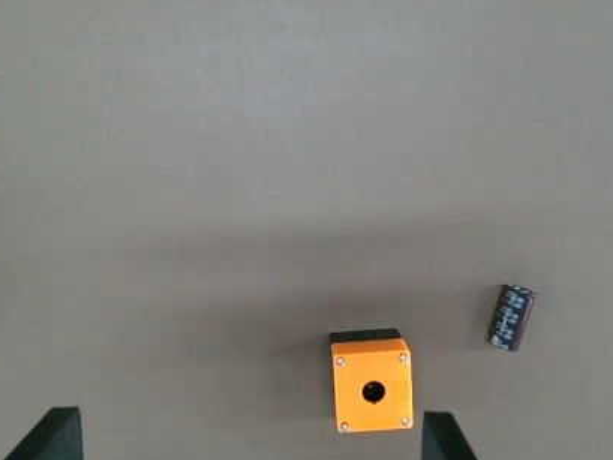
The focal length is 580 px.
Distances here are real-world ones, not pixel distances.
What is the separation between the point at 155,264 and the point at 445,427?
485mm

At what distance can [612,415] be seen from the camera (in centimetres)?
61.7

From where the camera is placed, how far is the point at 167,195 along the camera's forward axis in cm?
57.3

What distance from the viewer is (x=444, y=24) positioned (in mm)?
549

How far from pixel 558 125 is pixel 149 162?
403 mm

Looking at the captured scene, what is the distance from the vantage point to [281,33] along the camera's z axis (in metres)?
0.549

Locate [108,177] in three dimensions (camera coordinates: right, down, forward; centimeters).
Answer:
(-19.6, -5.2, 57.0)

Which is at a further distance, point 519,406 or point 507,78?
point 519,406

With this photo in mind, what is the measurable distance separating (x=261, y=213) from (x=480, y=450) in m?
0.342

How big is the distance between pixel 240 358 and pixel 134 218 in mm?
180

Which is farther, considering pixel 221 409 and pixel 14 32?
pixel 221 409

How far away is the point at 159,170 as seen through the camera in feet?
1.868

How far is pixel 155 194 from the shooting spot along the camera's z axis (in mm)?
573

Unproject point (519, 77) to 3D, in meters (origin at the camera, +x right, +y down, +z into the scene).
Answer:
(0.205, -0.148, 0.558)

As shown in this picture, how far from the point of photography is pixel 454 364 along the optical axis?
0.606m

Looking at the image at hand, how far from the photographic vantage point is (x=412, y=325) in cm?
59.8

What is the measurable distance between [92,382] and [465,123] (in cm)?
46.4

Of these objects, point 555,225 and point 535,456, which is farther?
point 535,456

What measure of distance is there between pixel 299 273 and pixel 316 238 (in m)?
0.040

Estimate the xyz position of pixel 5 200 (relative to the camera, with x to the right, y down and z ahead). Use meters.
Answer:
(-0.302, -0.030, 0.572)

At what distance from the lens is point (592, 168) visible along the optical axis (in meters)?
0.574
